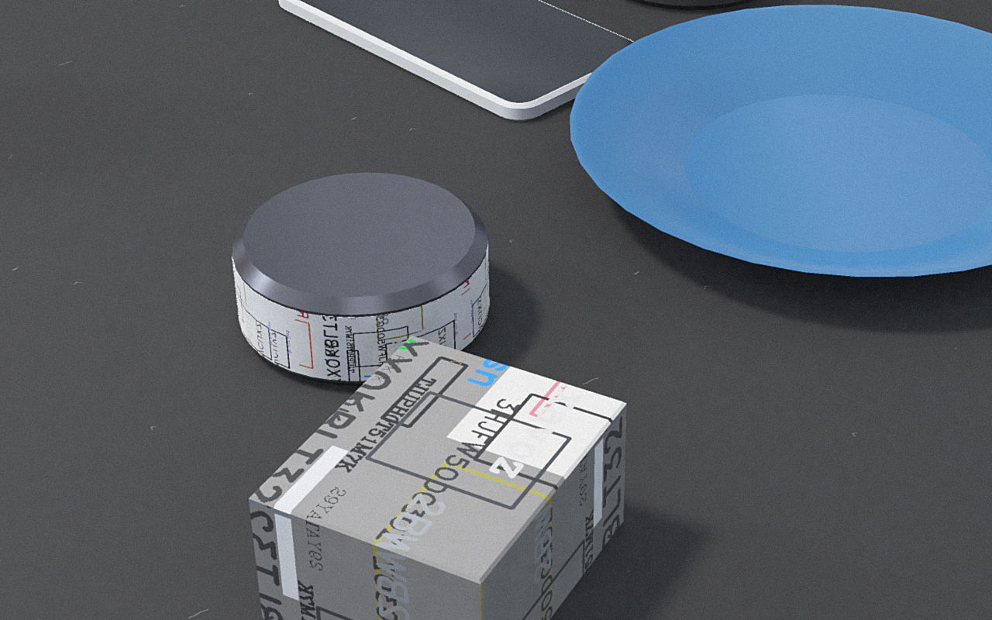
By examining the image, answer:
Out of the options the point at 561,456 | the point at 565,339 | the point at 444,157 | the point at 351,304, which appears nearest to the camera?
the point at 561,456

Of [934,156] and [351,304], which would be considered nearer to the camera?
[351,304]

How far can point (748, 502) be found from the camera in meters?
0.583

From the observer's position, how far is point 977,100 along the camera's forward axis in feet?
2.509

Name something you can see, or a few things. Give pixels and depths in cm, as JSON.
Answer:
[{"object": "box", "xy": [442, 496], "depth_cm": 51.7}, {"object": "plate", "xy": [802, 138], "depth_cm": 75.4}]

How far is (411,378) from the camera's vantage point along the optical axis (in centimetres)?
56.1

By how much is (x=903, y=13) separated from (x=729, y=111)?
0.091 meters

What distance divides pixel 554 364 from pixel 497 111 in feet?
0.551

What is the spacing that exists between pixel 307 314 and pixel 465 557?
14.3 centimetres

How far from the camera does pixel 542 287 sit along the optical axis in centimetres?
67.9

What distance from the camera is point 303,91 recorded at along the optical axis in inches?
31.52

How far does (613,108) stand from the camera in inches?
29.49

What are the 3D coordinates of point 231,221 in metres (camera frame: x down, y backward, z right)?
(-0.033, -0.719, -0.098)

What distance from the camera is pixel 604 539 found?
1.853ft

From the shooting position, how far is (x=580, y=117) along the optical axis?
2.406 ft

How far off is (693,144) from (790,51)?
0.244ft

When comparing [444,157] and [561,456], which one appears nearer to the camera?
[561,456]

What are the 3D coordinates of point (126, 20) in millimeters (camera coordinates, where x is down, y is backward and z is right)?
(-128, -857, -163)
